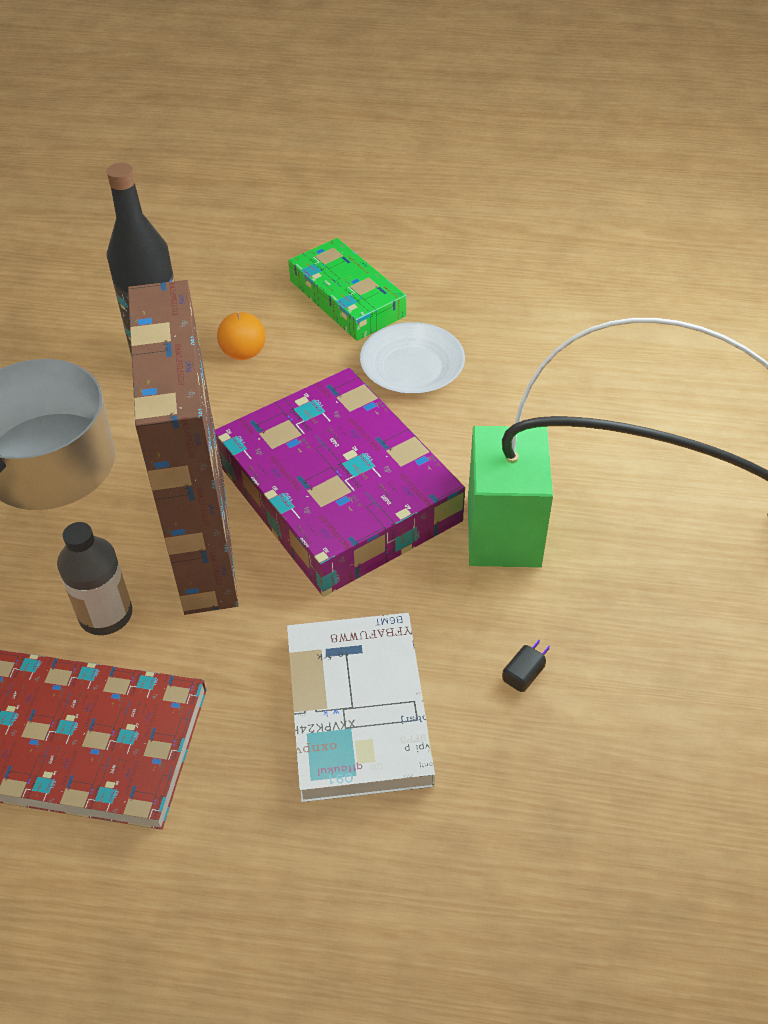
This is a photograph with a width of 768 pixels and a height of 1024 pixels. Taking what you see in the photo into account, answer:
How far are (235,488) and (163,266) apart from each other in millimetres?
289

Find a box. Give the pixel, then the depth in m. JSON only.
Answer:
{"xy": [339, 479], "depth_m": 1.300}

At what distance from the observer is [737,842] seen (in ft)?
3.535

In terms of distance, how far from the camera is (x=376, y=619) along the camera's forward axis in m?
1.217

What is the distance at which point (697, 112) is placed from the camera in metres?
1.920

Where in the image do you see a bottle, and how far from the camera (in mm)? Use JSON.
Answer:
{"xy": [93, 581], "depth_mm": 1167}

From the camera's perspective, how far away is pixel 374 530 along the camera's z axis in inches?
49.21

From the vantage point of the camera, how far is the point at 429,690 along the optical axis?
1.190 m

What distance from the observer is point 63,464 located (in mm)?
1313

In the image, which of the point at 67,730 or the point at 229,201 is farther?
the point at 229,201

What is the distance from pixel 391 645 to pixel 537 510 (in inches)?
8.50

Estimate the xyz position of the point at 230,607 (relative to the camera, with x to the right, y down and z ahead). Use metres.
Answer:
(-0.174, 0.108, 1.260)

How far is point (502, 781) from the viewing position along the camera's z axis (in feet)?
3.679

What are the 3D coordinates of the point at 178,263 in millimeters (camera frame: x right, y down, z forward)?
(-307, -372, 1667)

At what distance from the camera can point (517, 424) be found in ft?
3.921

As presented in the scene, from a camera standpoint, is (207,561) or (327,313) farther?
(327,313)

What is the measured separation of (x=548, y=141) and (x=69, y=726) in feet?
4.138

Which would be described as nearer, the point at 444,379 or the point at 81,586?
the point at 81,586

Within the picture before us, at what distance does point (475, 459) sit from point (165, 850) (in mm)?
518
